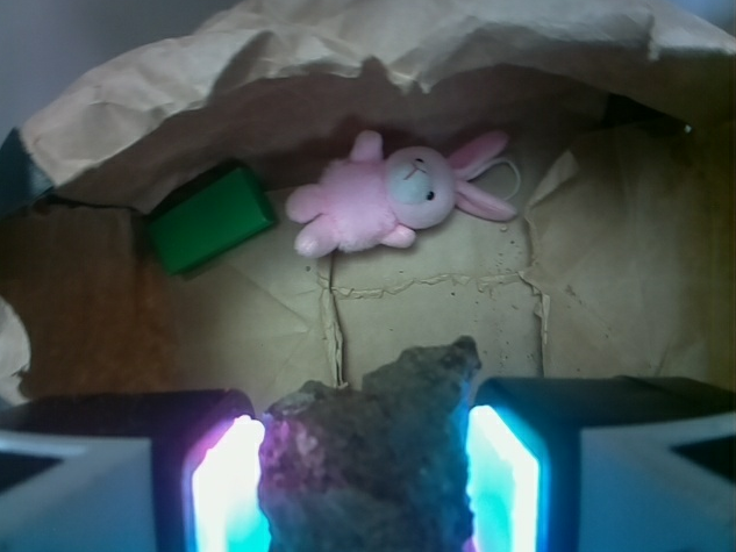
Depth reading at the surface at [563, 134]?
a. 119 mm b. 44 mm c. 194 mm d. 72 mm
c
In this picture, how far from the camera is the surface at [647, 58]?
a. 197 mm b. 100 mm
b
What distance is there between the surface at [514, 220] and the surface at [105, 299]?
a. 136 mm b. 453 mm c. 303 mm d. 203 mm
d
Let me check the distance from the surface at [201, 287] to the surface at [647, 58].
a. 521 mm b. 331 mm c. 822 mm d. 210 mm
d
How much farther away does the surface at [629, 172] sit than the surface at [81, 212]?
a. 39 mm b. 82 mm
a
Where along the depth axis is the surface at [514, 220], counting from the camera?
a. 201 mm b. 136 mm c. 92 mm d. 62 mm
a
